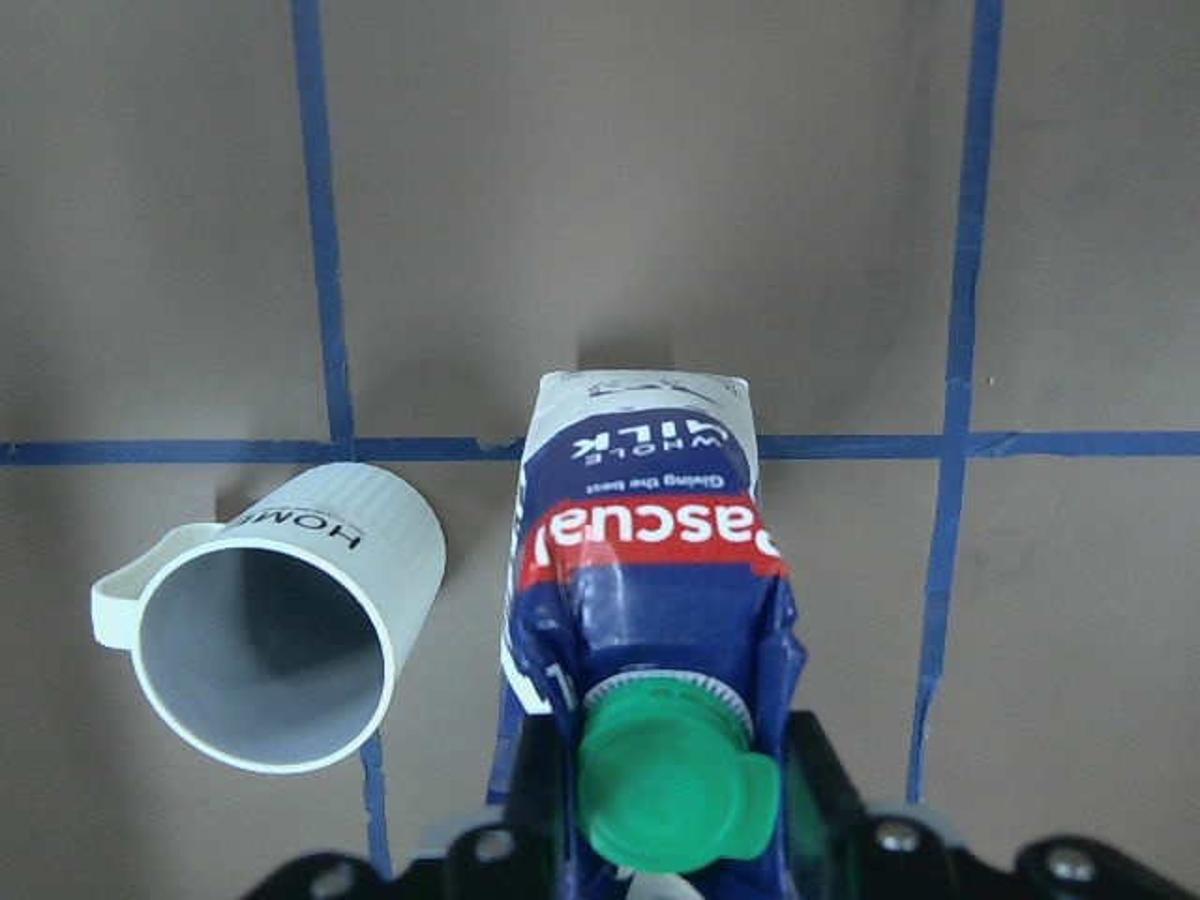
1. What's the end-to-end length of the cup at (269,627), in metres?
0.115 meters
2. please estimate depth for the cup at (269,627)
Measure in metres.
0.346 meters
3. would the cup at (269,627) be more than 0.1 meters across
nope
